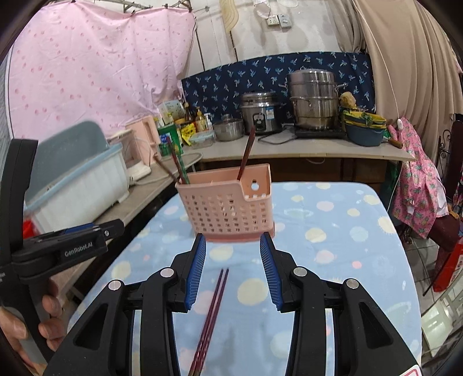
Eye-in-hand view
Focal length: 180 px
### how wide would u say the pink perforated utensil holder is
about 0.178 m

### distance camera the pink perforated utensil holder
about 0.339 m

